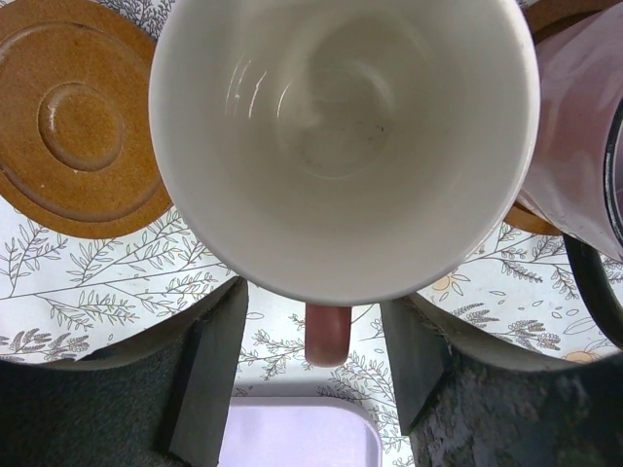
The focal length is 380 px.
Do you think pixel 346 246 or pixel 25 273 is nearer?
pixel 346 246

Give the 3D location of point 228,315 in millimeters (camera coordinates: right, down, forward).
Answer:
(-26, 24, 116)

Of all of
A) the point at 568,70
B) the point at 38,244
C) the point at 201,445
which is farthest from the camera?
the point at 38,244

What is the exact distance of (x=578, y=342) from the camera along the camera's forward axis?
0.219m

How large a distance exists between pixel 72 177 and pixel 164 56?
0.142m

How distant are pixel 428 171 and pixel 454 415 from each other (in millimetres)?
70

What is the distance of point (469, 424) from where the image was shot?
6.4cm

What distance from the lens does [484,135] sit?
0.304 feet

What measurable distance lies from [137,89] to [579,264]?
8.34 inches

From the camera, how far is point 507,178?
84mm

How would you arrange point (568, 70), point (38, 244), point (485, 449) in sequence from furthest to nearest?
point (38, 244) → point (568, 70) → point (485, 449)

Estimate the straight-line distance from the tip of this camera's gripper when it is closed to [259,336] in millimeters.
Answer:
88

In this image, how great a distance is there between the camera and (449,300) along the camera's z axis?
21.2cm

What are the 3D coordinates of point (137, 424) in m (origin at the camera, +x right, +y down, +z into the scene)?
(-0.029, 0.030, 0.061)

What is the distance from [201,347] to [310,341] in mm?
37

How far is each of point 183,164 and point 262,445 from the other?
0.716ft

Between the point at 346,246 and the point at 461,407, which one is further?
the point at 346,246

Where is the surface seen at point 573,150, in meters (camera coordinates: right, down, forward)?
(0.073, -0.025, 0.106)

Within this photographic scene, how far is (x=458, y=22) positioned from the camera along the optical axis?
8.6cm

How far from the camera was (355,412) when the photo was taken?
23.2cm

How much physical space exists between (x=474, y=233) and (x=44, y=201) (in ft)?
0.659

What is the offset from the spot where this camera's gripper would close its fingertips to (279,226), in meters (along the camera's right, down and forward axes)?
(-0.009, -0.022, -0.039)

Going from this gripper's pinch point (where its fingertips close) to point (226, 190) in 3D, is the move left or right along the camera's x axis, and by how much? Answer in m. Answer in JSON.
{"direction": "left", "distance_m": 0.023}

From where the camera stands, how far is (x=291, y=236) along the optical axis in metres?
0.107

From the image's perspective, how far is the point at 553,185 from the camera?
122mm

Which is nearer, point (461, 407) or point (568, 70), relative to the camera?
point (461, 407)

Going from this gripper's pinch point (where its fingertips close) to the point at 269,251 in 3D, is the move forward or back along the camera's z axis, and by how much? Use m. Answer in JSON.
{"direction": "back", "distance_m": 0.051}
